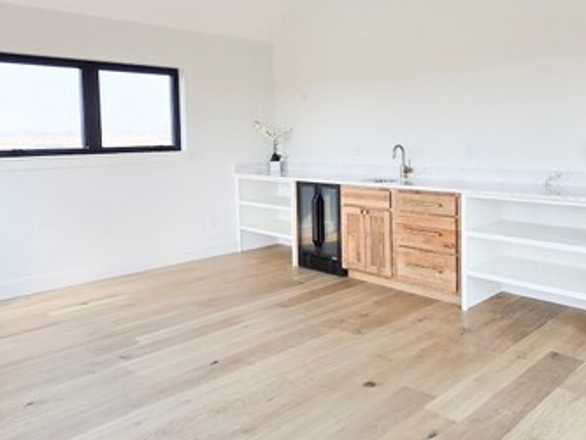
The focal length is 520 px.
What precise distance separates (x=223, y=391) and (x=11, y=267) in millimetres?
2616

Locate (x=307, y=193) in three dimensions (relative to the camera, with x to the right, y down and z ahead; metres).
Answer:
(0.16, -0.27, 4.98)

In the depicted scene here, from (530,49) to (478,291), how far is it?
1.87 m

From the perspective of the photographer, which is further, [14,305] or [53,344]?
[14,305]

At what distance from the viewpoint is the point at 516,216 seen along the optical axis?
4.02 meters

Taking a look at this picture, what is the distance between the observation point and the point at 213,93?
5470 millimetres

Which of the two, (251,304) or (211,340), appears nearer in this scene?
(211,340)

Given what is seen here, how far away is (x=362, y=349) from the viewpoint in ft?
10.4

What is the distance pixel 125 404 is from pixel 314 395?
921mm

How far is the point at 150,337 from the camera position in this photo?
3486mm

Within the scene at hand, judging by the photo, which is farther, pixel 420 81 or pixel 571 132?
pixel 420 81

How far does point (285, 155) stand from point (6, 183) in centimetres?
286

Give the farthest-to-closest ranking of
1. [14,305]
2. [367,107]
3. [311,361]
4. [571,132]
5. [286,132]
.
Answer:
1. [286,132]
2. [367,107]
3. [14,305]
4. [571,132]
5. [311,361]

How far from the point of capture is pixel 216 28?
17.4 ft

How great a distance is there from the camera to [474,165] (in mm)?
4185

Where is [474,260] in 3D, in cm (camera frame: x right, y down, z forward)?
(133, 28, 374)

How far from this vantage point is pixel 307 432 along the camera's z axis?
2348 millimetres

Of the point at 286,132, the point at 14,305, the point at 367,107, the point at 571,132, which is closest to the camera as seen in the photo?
the point at 571,132

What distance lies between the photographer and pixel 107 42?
4.68 m

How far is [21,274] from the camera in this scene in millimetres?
4472

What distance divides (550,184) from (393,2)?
2202 millimetres

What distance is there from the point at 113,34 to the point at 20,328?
8.64ft

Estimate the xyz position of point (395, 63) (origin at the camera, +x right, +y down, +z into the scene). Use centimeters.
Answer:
(97, -148, 468)
